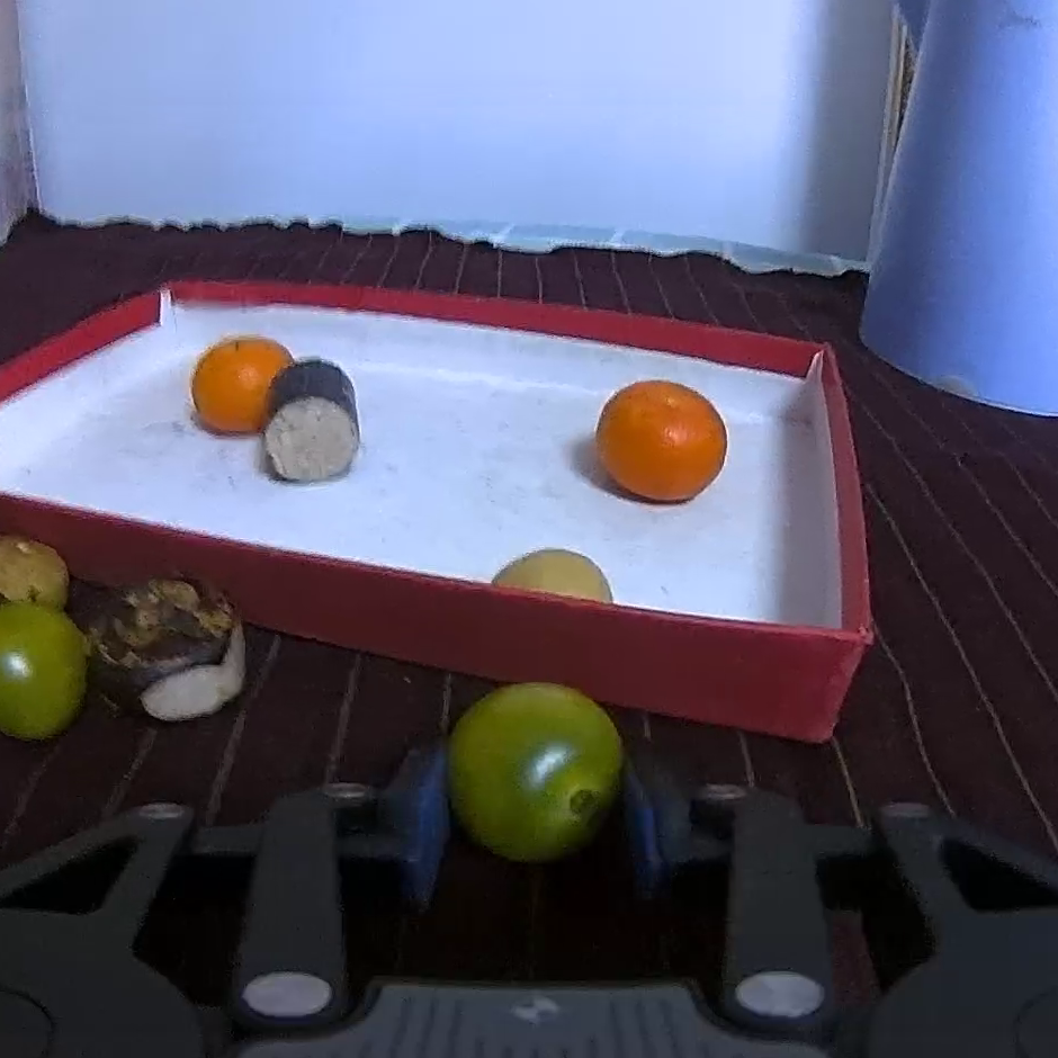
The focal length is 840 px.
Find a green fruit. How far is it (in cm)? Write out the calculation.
Pixel: (535, 752)
Edges: (535, 683), (535, 861)
Size in the image = 861 − 683 = 178 px
Real size ≈ 3.0 cm
Distance from the camera = focal length × real size ÷ size in the image = 840 × 3.0 ÷ 178 = 14.2 cm
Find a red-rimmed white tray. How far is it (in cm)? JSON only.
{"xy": [102, 453], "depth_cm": 30.2}
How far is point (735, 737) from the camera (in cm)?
18.9
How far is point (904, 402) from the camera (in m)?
0.373
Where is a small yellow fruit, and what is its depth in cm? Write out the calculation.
Pixel: (553, 570)
Edges: (508, 564), (606, 579)
Size in the image = √((606 − 508)² + (579 − 564)²) = 99 px
Real size ≈ 2.4 cm
Distance from the camera = focal length × real size ÷ size in the image = 840 × 2.4 ÷ 99 = 20.4 cm
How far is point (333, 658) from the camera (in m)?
0.209
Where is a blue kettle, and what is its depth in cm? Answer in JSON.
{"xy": [1003, 295], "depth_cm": 36.0}
